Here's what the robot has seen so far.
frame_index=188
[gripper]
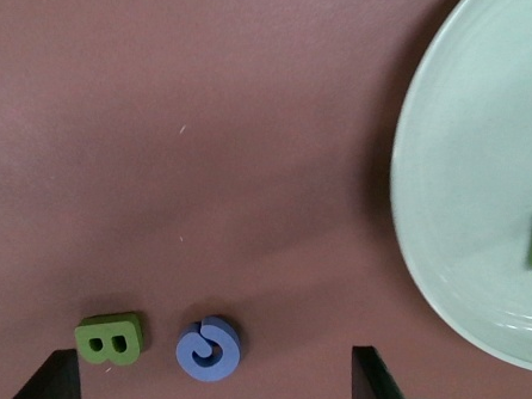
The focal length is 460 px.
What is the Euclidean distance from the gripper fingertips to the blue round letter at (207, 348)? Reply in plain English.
roughly 68 millimetres
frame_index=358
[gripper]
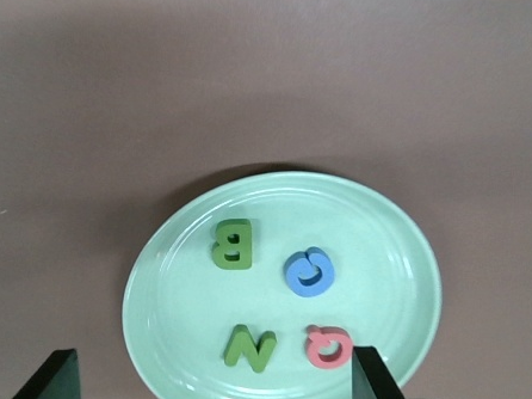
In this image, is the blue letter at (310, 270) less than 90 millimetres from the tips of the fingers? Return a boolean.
False
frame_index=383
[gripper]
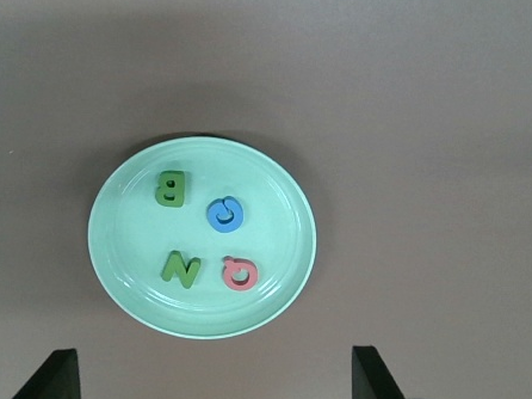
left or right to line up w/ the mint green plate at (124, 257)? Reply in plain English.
Left for the mint green plate at (124, 257).
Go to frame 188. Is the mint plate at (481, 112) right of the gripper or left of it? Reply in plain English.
Should be right.
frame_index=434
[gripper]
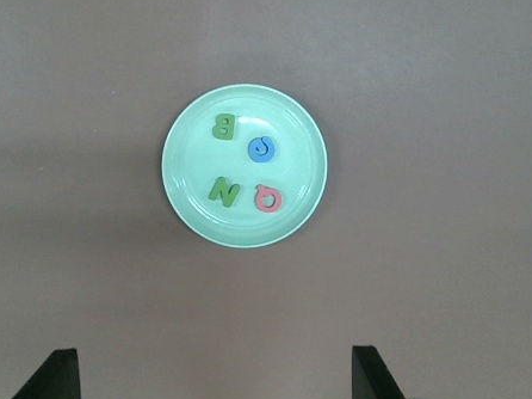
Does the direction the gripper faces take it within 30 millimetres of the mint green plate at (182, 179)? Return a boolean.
False
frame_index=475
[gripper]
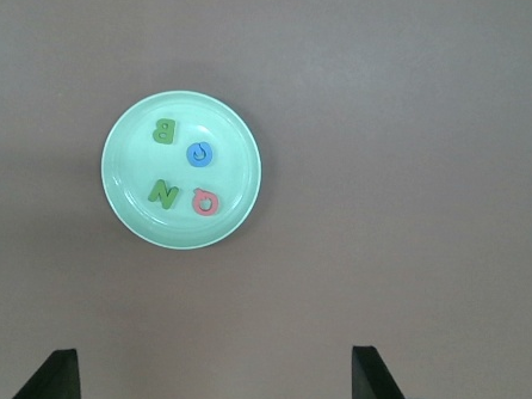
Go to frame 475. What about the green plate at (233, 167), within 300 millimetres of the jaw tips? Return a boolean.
False
